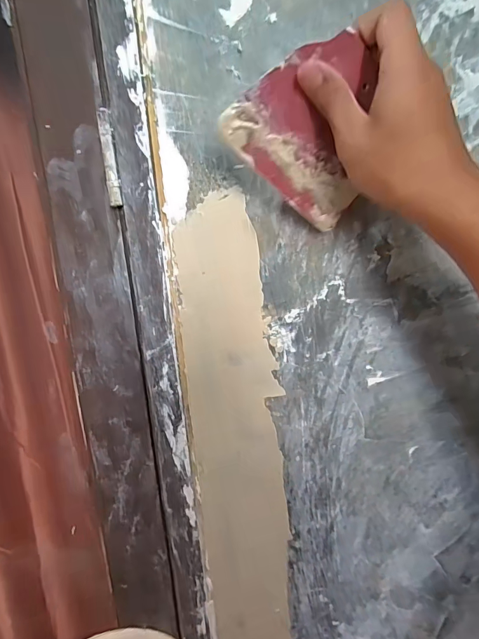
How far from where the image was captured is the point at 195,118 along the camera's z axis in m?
0.332

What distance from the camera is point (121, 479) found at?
0.410 metres

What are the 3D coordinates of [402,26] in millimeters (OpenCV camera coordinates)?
(97, -174, 227)

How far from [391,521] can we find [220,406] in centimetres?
21.1

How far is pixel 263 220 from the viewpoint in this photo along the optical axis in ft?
1.131

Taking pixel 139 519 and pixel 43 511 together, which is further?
pixel 43 511

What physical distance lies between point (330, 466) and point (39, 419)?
575 millimetres

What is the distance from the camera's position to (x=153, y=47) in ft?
1.063

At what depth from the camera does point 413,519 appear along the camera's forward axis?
388 millimetres

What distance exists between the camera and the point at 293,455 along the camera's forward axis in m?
0.385

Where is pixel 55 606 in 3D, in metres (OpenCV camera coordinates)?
(-0.361, 0.564, 0.749)

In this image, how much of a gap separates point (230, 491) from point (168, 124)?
0.358 meters

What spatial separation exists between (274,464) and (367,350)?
0.484 ft

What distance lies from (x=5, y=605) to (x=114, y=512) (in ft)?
1.598

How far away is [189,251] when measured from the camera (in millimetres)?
354

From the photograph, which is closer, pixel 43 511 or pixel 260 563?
pixel 260 563

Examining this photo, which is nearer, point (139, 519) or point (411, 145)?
point (411, 145)

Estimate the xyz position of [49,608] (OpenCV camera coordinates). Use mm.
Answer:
(-369, 560, 741)

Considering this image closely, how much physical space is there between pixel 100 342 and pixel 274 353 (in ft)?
0.572

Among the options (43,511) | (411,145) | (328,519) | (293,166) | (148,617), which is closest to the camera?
(411,145)

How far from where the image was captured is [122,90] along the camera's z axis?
333 mm

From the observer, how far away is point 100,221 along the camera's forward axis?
361 millimetres

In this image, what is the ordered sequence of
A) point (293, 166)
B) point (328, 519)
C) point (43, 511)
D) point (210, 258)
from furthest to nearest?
1. point (43, 511)
2. point (328, 519)
3. point (210, 258)
4. point (293, 166)
